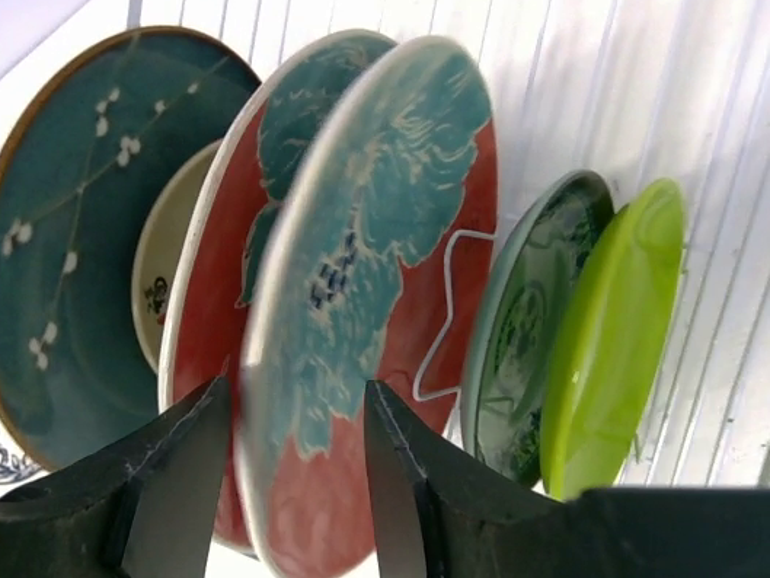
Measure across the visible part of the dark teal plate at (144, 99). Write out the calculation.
Physical size ≈ 17.3 cm
Edge pixels: (25, 450), (156, 27)
Size in the image = sqrt((156 - 25)^2 + (450 - 27)^2) = 443 px
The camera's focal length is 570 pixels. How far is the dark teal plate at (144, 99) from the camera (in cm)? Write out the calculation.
Distance = focal length * physical size / size in the image = 570 * 17.3 / 443 = 22.3 cm
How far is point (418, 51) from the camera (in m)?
0.18
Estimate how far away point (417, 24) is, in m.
0.34
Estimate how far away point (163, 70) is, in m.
0.24
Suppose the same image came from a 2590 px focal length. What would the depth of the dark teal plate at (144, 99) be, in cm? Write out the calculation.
Distance = focal length * physical size / size in the image = 2590 * 17.3 / 443 = 101.1 cm
